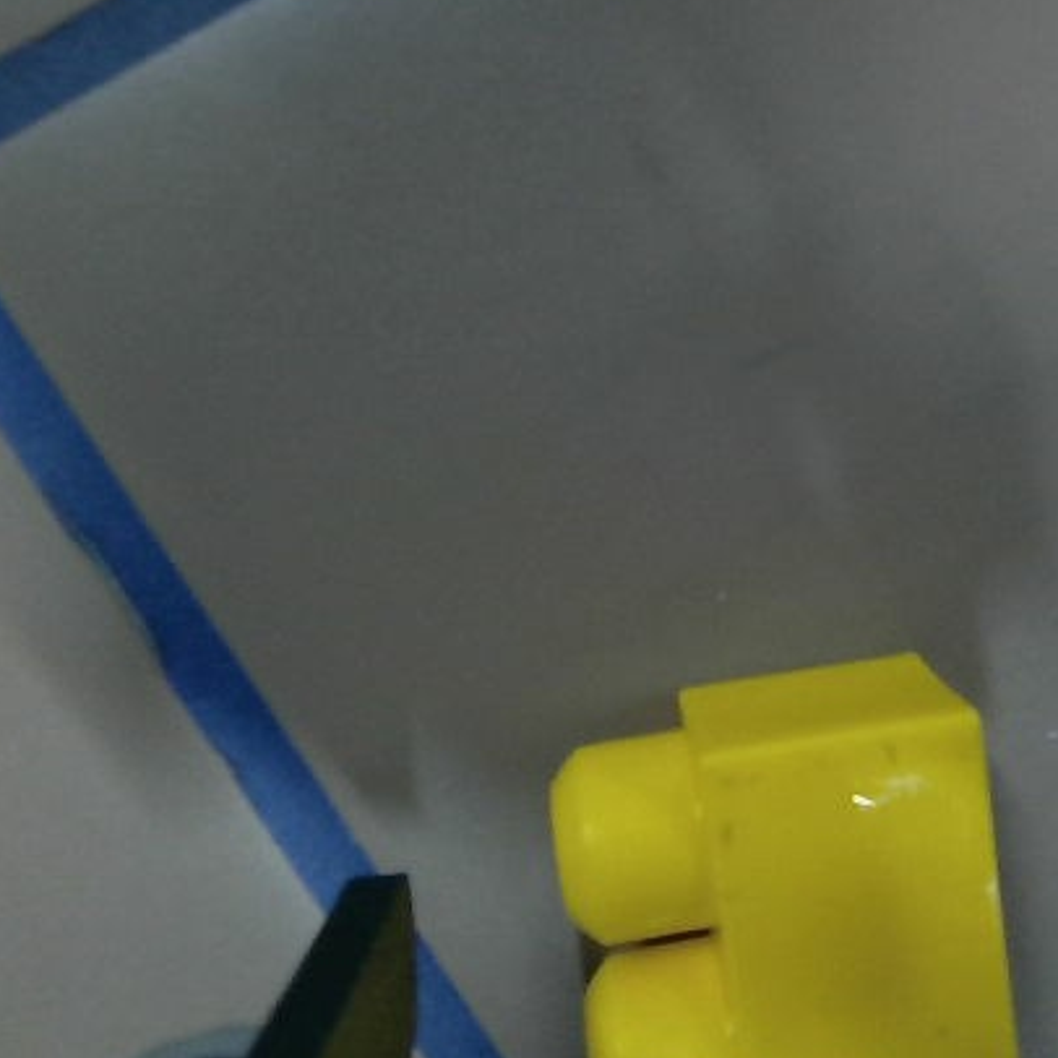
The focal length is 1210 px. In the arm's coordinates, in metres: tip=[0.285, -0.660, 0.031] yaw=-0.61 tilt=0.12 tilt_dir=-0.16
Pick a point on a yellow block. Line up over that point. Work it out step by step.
Yellow block: pixel (806, 824)
Where the gripper would land: (788, 896)
Gap right in the picture ≈ 0.003 m
Gap up in the picture ≈ 0.010 m
Picture right, in the arm's axes = (cos(yaw), sin(yaw)) = (cos(-0.61), sin(-0.61)) = (0.820, -0.573)
Picture up, in the arm's axes = (-sin(yaw), cos(yaw)) = (0.573, 0.820)
Move = gap right × picture right + gap up × picture up = 0.003 × (0.820, -0.573) + 0.010 × (0.573, 0.820) = (0.008, 0.006) m
Target = tip + move = (0.285, -0.660) + (0.008, 0.006) = (0.293, -0.654) m
Length of the move = √(0.008² + 0.006²) = 0.010 m
Already lined up (within 0.02 m)? 0.010 < 0.02, so yes
